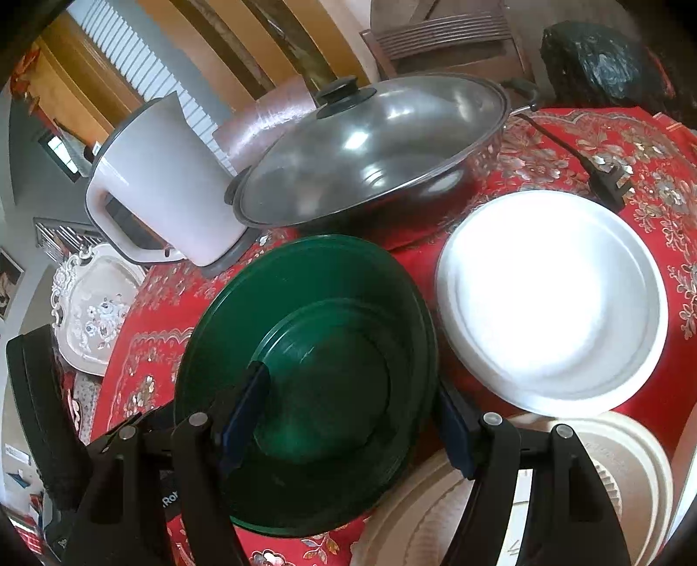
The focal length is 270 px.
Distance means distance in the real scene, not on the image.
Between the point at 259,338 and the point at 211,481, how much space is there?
0.148 metres

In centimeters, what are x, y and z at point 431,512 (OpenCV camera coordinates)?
(3.5, 8.8, 7.9)

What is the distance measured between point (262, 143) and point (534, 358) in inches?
35.02

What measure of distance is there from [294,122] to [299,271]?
2.307 ft

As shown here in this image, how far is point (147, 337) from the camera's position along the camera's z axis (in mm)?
382

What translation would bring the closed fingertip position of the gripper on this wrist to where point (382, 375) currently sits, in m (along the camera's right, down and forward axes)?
(0.020, 0.009, 0.021)

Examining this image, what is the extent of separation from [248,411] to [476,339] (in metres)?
0.101

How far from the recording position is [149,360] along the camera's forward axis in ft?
1.095

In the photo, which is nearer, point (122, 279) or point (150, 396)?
point (150, 396)

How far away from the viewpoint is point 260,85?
24.98 inches

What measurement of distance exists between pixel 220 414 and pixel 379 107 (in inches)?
11.96

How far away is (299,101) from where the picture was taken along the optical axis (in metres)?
0.611

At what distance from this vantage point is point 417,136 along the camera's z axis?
0.228 meters

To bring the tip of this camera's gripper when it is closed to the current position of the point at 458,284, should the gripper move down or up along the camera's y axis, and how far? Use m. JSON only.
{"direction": "up", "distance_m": 0.042}

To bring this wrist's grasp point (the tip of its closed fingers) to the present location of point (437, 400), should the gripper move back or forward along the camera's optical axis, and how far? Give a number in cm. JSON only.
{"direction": "back", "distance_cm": 3.7}

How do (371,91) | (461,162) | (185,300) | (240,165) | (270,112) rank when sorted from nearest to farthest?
(461,162)
(371,91)
(185,300)
(270,112)
(240,165)

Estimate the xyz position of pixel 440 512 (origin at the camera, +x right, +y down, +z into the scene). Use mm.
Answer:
(39, 89, 80)

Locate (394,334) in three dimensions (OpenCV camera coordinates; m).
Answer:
(0.028, 0.022, 0.152)

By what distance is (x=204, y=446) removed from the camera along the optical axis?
0.066 metres

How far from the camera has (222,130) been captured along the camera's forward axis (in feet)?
2.323

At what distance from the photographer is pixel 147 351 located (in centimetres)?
35.5

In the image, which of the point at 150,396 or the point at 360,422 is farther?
the point at 150,396

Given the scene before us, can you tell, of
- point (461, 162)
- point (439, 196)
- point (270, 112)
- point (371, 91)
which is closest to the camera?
point (461, 162)

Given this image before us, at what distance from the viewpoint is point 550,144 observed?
19.1 centimetres

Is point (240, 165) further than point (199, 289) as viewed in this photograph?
Yes

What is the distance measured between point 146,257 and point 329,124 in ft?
1.018

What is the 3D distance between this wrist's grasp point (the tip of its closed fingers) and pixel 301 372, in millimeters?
58
